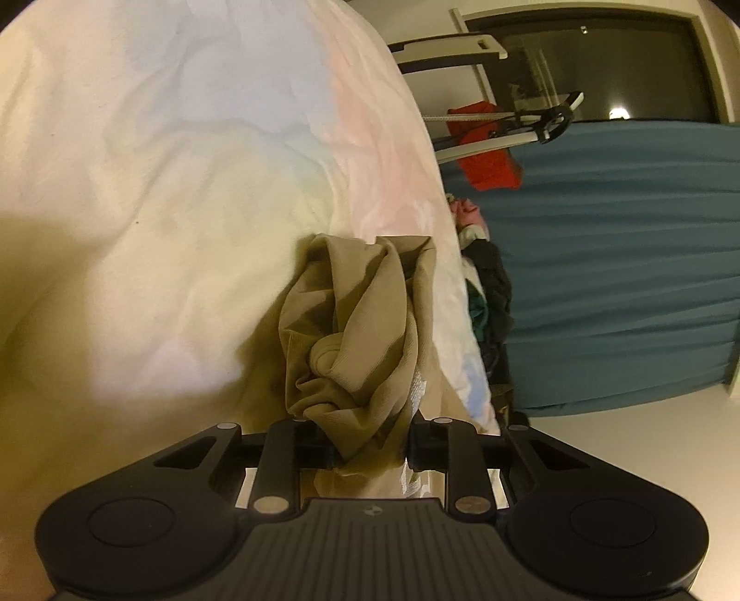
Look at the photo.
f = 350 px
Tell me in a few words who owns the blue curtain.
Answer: Can't tell from the photo.
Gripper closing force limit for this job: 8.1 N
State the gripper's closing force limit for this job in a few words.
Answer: 8.1 N
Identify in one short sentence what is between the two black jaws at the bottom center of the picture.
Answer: It is a bunched-up piece of tan fabric.
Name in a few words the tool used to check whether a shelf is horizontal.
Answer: A spirit level
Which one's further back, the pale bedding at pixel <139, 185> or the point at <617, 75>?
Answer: the point at <617, 75>
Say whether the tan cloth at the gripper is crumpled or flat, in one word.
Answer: Crumpled
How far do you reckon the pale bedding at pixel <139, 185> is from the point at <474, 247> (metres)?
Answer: roughly 1.321 metres
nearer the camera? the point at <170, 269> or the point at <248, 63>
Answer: the point at <170, 269>
